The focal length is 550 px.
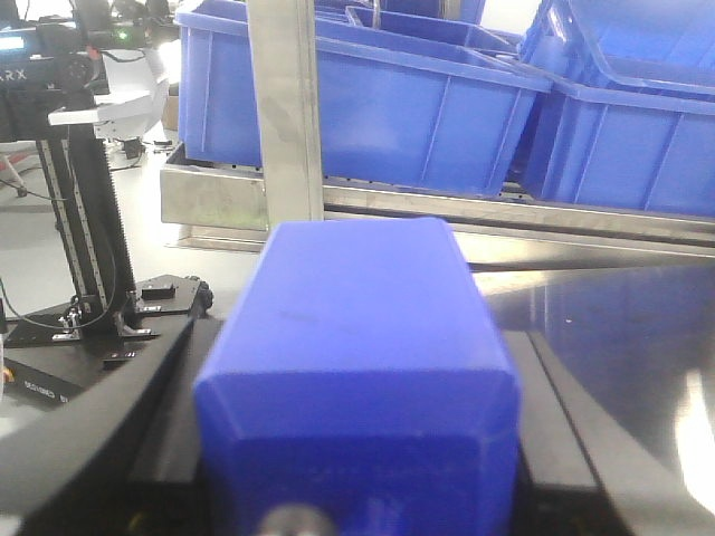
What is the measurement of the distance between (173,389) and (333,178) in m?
0.599

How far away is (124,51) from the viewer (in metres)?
1.069

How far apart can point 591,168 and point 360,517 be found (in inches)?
28.01

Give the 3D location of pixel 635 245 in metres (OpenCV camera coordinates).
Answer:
(0.363, 0.001, 0.699)

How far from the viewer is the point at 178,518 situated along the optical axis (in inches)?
2.96

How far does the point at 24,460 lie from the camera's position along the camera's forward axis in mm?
65

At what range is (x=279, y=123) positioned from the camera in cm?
55.5

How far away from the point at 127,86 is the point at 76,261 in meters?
0.452

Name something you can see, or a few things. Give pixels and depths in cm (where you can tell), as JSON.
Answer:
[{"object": "small round stud", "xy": [296, 520]}, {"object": "black stand", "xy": [91, 223], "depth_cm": 129.5}]

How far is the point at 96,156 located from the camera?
125.6cm

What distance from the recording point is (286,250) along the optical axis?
0.103m

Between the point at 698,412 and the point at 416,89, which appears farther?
the point at 416,89

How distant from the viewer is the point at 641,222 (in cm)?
70.7

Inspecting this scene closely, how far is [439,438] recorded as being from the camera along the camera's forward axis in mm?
69

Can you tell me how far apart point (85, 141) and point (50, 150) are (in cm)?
7.4

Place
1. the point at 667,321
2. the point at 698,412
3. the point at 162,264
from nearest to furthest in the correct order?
1. the point at 698,412
2. the point at 667,321
3. the point at 162,264

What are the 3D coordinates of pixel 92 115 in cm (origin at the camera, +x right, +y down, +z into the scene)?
(-47.7, -24.3, 105.1)

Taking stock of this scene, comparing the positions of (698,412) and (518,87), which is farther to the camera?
(518,87)
